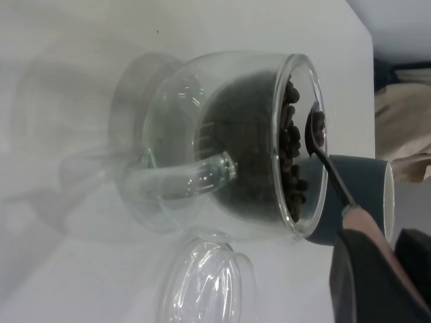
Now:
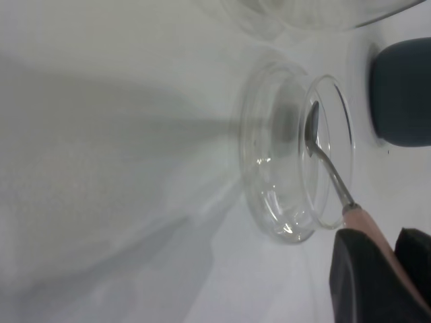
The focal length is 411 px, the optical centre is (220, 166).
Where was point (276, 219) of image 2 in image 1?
out of view
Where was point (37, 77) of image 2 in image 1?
out of view
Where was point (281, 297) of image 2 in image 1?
out of view
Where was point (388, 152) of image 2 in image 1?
[306, 242]
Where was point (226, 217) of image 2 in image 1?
out of view
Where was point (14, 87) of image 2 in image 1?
out of view
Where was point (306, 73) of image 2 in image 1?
[221, 227]
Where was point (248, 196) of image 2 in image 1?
out of view
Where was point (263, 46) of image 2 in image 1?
[179, 233]
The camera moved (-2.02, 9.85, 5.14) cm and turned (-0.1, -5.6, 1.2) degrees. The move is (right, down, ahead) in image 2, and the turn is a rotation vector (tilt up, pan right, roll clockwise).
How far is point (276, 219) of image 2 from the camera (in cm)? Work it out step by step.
Match in image 1: out of view, so can't triangulate
Depth ≈ 20.6 cm
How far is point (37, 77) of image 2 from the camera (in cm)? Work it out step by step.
Match in image 1: out of view, so can't triangulate
Depth ≈ 10.2 cm
